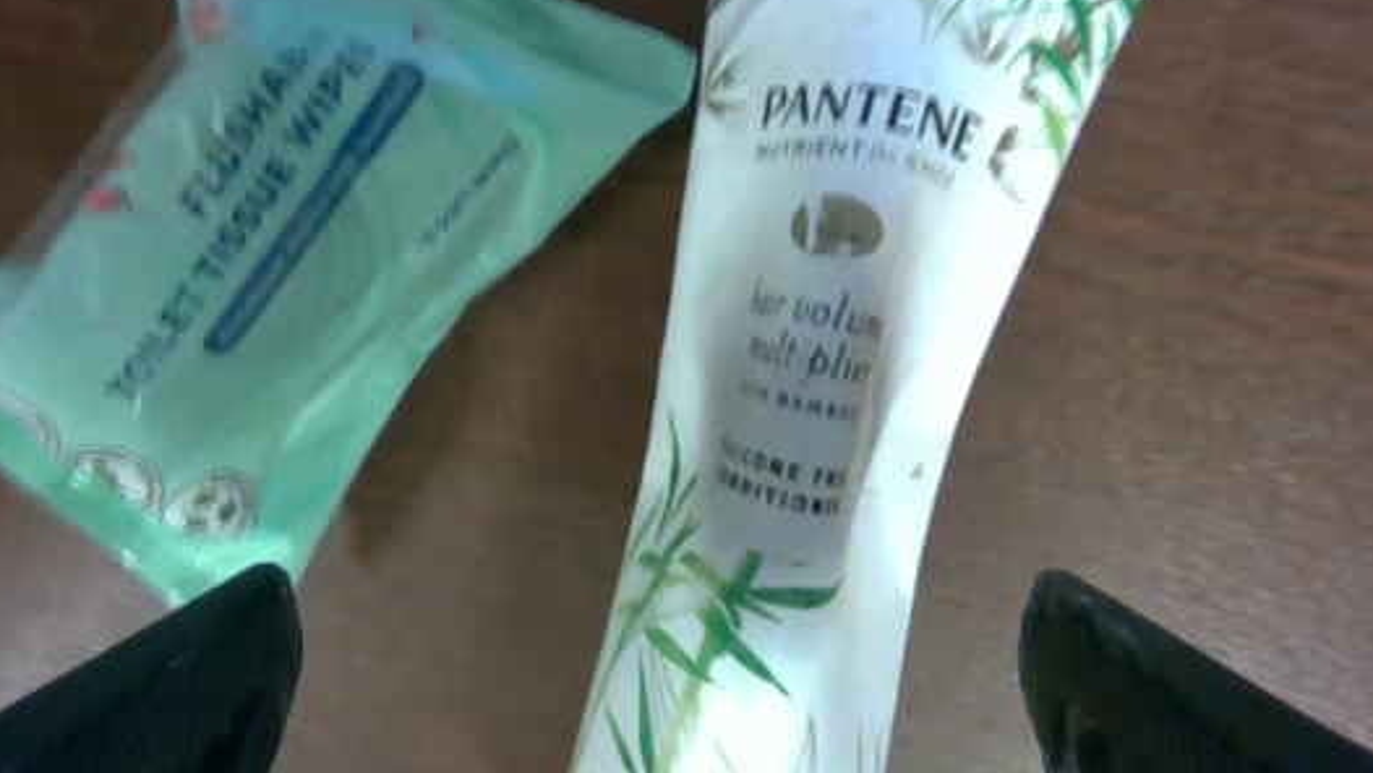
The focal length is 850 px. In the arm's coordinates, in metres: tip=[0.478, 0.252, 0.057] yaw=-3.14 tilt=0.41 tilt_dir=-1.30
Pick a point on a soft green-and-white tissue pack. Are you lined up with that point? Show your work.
Soft green-and-white tissue pack: at (387, 105)
Spot straight below the gripper: (672, 552)
Offset right in the picture ≈ -0.040 m
Offset up in the picture ≈ 0.061 m
Picture right, in the arm's axes = (cos(yaw), sin(yaw)) = (cos(-3.14), sin(-3.14)) = (-1.000, -0.002)
Picture up, in the arm's axes = (-sin(yaw), cos(yaw)) = (0.002, -1.000)
Move = offset right · picture right + offset up · picture up = -0.040 · (-1.000, -0.002) + 0.061 · (0.002, -1.000) = (0.040, -0.061) m
New position = tip + move = (0.478, 0.252) + (0.040, -0.061) = (0.518, 0.191) m
Length of the move = √(0.040² + (-0.061)²) = 0.073 m
Lined up (within 0.02 m)? 0.073 ≥ 0.02, so no
